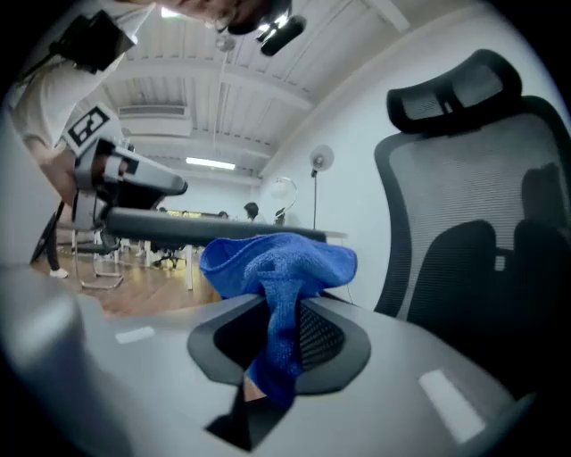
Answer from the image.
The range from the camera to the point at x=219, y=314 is 6.0 cm.
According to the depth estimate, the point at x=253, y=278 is 9.4 cm from the camera.
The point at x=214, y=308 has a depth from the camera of 6.6 cm.
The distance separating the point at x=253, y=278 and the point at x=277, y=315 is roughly 3.2 cm.
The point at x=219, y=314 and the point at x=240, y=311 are 1.2 cm apart.
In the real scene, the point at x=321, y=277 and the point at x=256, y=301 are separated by 4.9 cm, point to point.
